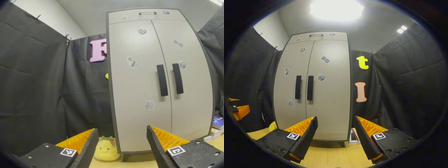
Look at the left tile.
[request] How far off is the pale grey double-door shoe cabinet at (x=159, y=84) from whoever took this picture in millimetres? A rough figure will do. Digits only.
[reply] 423
[request] What's the distance from my viewpoint to the yellow plush toy at (x=106, y=149) in millimetres? A rough figure will do. Digits only.
[reply] 526
[request] When you look at this picture and think about how far things are from the camera, which would you say is nearer, point (x=131, y=4) or point (x=121, y=78)?
[reply] point (x=121, y=78)
[request] If I'm looking through this camera, how far away is point (x=153, y=151) in millimetres? A rough figure will do. Digits only.
[reply] 86
[request] Which sits in front relative to the camera, point (x=97, y=25) or point (x=82, y=39)?
[reply] point (x=82, y=39)
